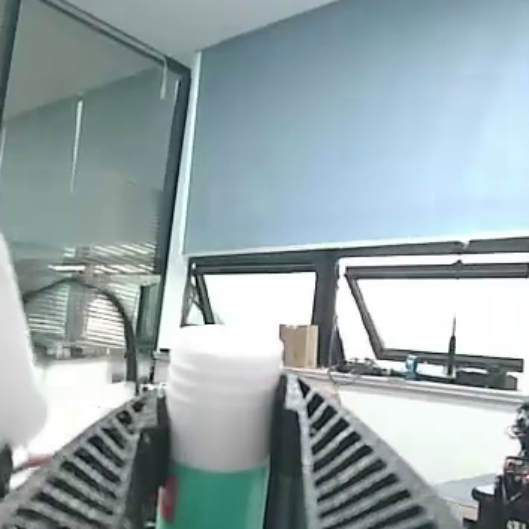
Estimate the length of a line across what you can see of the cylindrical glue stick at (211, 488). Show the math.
True size ~ 1.9 cm
Endpoints: (166, 484), (266, 493)
Size in the image = sqrt((266 - 166)**2 + (493 - 484)**2) = 100 px
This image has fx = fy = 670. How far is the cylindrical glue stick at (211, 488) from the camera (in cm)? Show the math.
Distance from the camera = focal length * true size / size in the image = 670 * 1.9 / 100 = 12.7 cm
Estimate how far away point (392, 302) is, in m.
2.54
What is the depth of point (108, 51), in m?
3.33
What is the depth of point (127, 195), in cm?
341.5
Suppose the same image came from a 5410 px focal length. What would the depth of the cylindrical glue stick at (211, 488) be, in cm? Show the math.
Distance from the camera = focal length * true size / size in the image = 5410 * 1.9 / 100 = 102.8 cm
